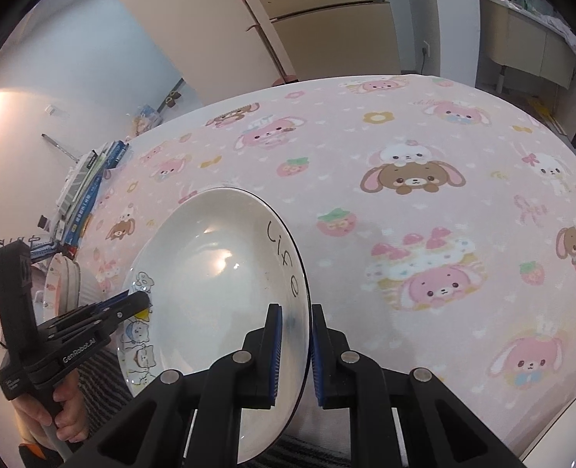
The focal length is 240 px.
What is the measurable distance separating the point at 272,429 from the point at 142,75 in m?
3.56

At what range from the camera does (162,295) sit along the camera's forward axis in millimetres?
194

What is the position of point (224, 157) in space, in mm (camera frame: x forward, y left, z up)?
(289, 83, 99)

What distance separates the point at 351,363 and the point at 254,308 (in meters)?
0.09

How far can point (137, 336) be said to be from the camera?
0.582ft

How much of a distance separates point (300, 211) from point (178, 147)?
0.28 metres

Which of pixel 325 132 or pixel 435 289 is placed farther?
pixel 325 132

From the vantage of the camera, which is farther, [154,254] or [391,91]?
[391,91]

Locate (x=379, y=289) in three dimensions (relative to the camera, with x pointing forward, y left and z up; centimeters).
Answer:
(16.0, -6.6, -3.9)

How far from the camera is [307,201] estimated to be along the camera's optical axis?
21.4 cm

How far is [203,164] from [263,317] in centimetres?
23.8

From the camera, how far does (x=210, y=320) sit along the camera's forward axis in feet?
0.53

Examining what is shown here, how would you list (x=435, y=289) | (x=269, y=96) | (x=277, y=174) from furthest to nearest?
(x=269, y=96), (x=277, y=174), (x=435, y=289)

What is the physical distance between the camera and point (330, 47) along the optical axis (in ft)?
2.70

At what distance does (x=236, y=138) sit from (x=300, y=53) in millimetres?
928

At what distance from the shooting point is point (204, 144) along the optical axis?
325mm

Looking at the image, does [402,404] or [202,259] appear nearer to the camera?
[402,404]

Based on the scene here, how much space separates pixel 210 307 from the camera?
16.5 cm

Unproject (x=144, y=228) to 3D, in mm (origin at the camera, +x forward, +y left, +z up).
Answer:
(293, 204, 11)

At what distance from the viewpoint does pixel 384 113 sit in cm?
23.4

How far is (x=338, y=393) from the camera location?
2.37 inches

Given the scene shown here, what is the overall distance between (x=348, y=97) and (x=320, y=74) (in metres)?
0.94

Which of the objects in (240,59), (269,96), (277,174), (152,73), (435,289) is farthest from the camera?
(152,73)
